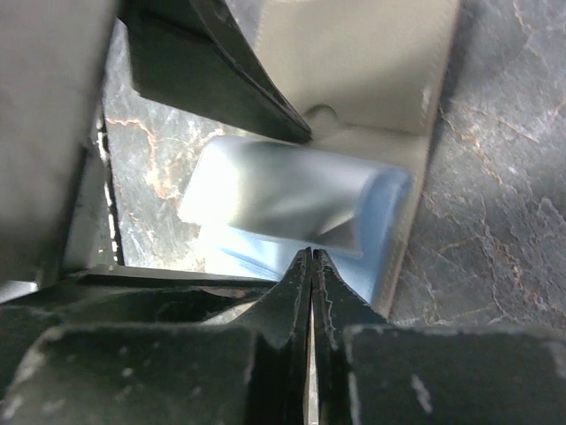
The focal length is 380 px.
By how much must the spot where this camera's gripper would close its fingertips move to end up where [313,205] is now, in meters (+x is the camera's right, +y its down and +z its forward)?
(0.001, -0.020, 0.003)

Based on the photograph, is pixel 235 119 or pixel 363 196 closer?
pixel 363 196

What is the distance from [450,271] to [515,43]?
8.8 centimetres

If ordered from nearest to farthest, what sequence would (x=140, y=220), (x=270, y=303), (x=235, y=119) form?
(x=270, y=303), (x=235, y=119), (x=140, y=220)

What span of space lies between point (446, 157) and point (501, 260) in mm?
44

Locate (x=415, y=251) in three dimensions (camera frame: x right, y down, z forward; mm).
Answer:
(54, 16, 150)

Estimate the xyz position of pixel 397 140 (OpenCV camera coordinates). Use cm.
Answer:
(4.9, -3.0, 15.8)

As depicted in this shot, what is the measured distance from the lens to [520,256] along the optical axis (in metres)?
0.127

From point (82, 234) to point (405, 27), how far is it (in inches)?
5.80

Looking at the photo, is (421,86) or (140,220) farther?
(140,220)

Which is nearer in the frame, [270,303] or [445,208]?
[270,303]

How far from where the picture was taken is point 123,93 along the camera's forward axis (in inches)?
11.34

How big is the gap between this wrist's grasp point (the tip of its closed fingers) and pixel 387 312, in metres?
0.041

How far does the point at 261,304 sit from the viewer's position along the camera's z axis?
0.092 metres

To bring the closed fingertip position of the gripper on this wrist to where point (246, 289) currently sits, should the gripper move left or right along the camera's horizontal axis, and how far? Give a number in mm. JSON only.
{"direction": "left", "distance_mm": 24}

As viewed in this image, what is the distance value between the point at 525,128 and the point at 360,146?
6.5 cm

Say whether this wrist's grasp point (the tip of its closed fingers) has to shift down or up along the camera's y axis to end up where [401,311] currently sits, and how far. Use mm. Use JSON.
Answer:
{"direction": "down", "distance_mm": 23}

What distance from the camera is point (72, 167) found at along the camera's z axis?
3.97 inches

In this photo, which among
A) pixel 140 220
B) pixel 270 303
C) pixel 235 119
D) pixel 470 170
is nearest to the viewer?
pixel 270 303

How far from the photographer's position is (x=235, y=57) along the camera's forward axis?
12.5 centimetres

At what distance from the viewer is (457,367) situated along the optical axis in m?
0.030

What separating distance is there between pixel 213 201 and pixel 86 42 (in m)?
0.097

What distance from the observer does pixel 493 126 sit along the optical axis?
135 mm

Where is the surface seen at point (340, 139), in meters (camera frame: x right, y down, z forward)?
(0.027, -0.034, 0.174)

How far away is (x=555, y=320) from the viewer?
120mm

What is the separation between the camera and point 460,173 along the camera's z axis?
14.2cm

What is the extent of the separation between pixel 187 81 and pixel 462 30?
0.354ft
